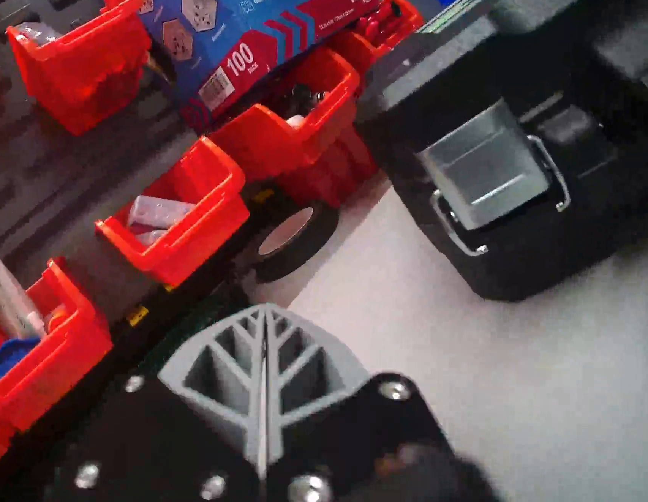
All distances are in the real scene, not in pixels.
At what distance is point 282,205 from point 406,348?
350 mm

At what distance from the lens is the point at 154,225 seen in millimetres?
284

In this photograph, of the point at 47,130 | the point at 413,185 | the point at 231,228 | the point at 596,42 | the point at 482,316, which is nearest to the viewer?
the point at 596,42

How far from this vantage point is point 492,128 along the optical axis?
0.399 feet

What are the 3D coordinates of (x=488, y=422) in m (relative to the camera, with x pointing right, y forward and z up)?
(0.060, 0.137, -0.062)

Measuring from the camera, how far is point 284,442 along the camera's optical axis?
70 millimetres

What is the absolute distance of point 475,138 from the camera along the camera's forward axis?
0.406 feet

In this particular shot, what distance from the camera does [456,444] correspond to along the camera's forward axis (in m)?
0.138

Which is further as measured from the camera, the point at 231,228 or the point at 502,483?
the point at 231,228

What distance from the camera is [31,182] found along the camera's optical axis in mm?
330

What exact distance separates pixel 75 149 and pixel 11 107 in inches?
3.31

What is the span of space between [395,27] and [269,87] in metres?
0.148

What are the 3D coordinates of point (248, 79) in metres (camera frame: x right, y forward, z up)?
(-0.061, 0.294, 0.145)

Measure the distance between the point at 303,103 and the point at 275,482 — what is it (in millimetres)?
303

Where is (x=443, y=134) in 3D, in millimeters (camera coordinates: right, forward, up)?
(42, 127, 39)

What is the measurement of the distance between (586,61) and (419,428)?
0.395 ft

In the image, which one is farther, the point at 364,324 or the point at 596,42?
the point at 364,324

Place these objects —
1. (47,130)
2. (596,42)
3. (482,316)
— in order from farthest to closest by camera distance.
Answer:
1. (47,130)
2. (482,316)
3. (596,42)

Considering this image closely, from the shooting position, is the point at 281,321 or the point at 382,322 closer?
the point at 281,321

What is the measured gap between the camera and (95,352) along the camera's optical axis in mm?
223

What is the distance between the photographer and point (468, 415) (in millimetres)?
144

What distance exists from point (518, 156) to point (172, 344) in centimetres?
40.5

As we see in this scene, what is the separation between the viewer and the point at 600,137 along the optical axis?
117mm
